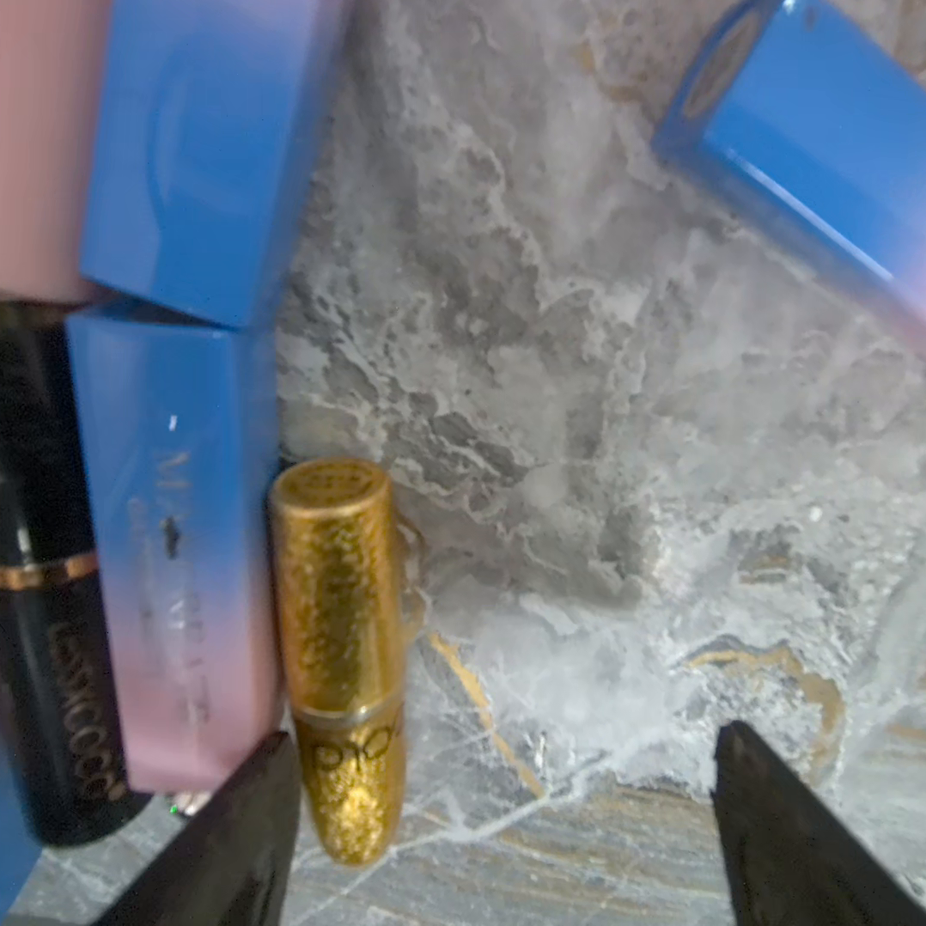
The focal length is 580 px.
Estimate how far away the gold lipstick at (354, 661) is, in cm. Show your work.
Actual span ≈ 1.8 cm
Opposite edges: (283, 667), (407, 657)
Span in the image = √((407 − 283)² + (667 − 657)²) = 124 px
Depth = focal length × actual span ÷ span in the image = 580 × 1.8 ÷ 124 = 8.4 cm
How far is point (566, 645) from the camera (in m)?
0.112
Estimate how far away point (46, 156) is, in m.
0.063
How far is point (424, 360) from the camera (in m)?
0.090
